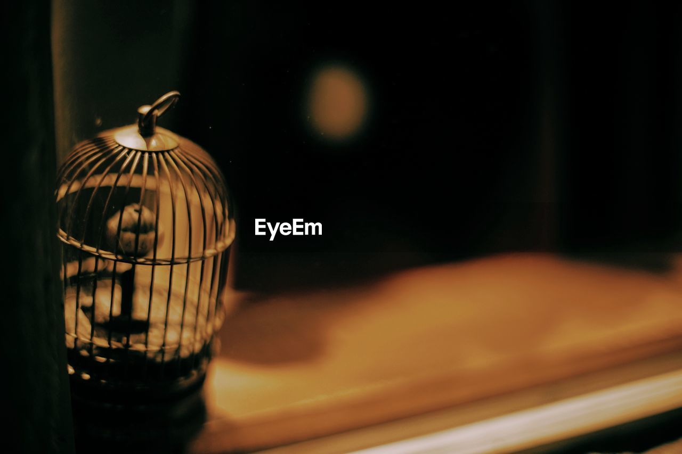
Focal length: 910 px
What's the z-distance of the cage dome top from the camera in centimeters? Around 69.2 cm
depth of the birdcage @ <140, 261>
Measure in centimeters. Around 70.8 cm
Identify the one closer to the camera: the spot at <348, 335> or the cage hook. The cage hook
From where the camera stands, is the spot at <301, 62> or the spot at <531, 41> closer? The spot at <301, 62>
